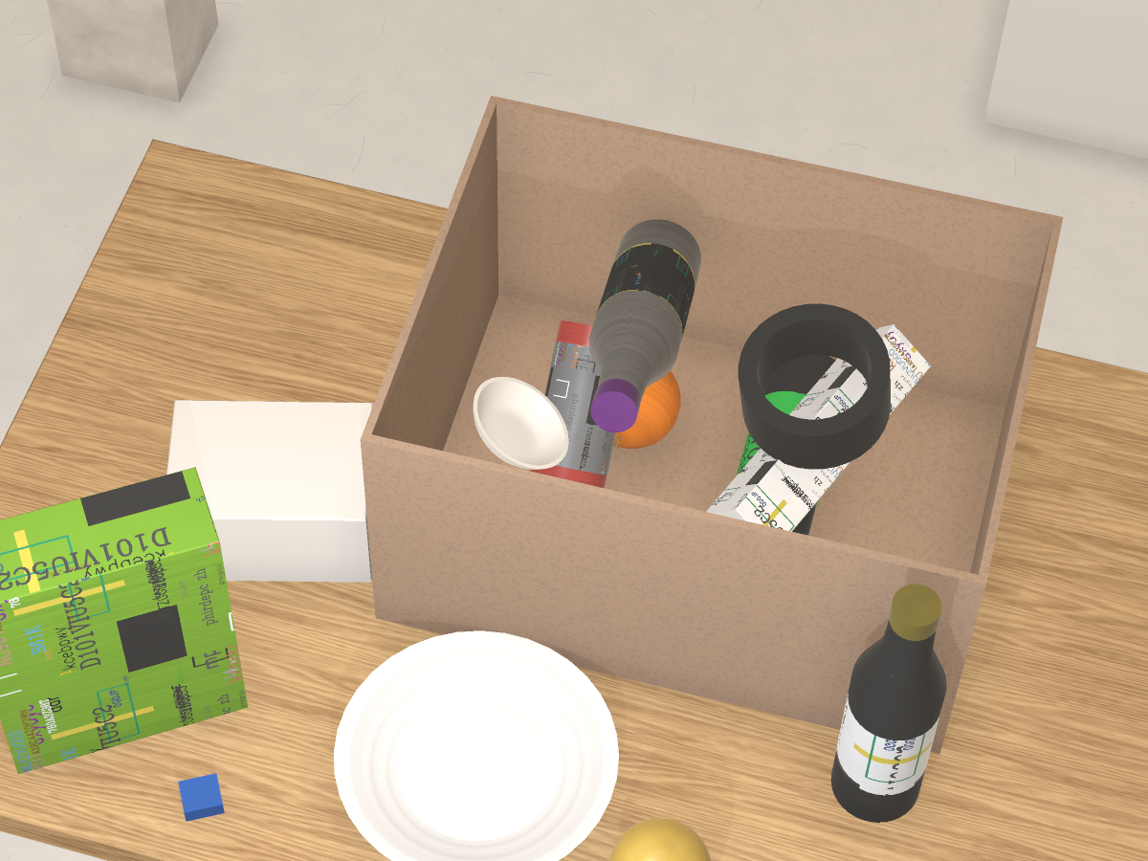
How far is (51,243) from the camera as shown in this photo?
305.4 centimetres

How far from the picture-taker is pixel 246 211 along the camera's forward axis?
2087mm

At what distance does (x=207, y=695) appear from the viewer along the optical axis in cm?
180.8

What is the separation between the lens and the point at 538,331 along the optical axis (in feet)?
6.635

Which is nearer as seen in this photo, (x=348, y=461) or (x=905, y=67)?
(x=348, y=461)

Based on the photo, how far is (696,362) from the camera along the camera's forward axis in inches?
79.08

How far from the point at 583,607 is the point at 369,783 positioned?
0.602ft

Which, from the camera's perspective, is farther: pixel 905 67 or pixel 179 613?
pixel 905 67

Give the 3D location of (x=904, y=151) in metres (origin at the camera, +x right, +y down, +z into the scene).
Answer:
(0.386, -0.326, 3.152)

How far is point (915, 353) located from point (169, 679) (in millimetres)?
554

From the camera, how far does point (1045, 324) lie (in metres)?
3.011

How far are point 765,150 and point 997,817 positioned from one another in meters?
1.470

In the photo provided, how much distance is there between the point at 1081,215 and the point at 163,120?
1.073 metres

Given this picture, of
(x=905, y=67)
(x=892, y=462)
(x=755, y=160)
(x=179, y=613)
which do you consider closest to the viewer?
(x=179, y=613)

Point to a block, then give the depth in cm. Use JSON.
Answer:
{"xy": [201, 797], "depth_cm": 178.7}

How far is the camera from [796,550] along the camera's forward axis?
167.2cm

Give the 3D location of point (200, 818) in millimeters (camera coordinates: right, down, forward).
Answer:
(-248, 258, 1792)

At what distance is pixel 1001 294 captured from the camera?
1.886 meters
